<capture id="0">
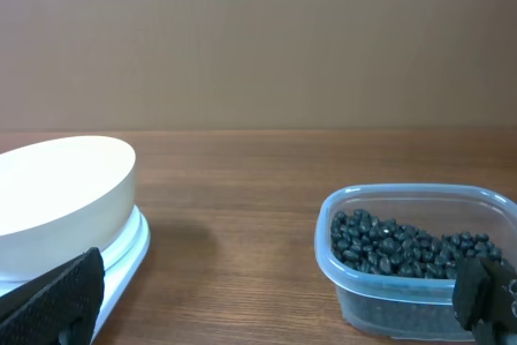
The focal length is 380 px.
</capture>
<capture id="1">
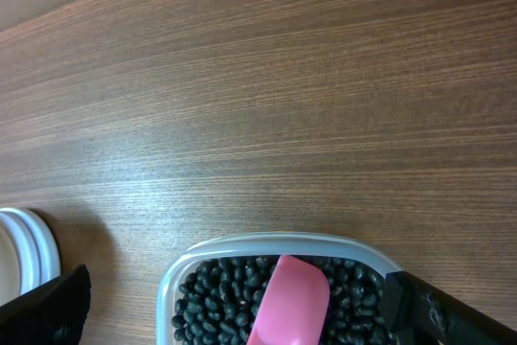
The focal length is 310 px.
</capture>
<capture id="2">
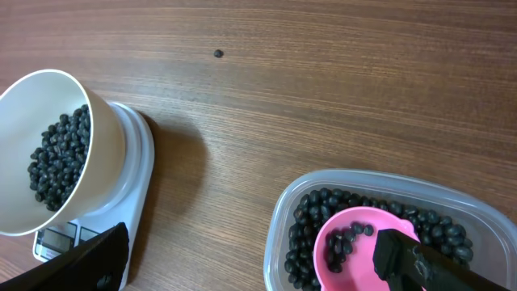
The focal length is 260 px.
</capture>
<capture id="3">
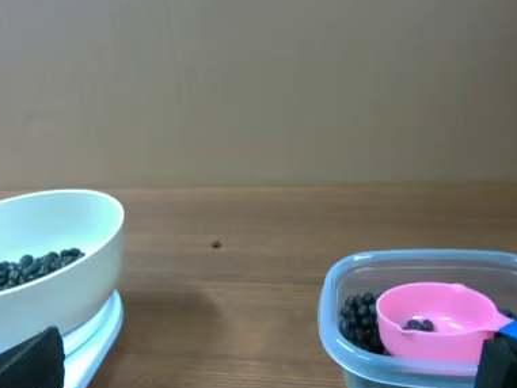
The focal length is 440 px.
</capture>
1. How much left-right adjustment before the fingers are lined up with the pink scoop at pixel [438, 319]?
That's 11.2 cm right.
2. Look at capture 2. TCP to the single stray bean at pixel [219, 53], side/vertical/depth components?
Move 4.8 cm left, 3.9 cm up and 27.6 cm forward.
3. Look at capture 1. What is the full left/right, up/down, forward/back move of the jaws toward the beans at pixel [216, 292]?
1.7 cm left, 8.6 cm down and 8.1 cm forward in the gripper frame.
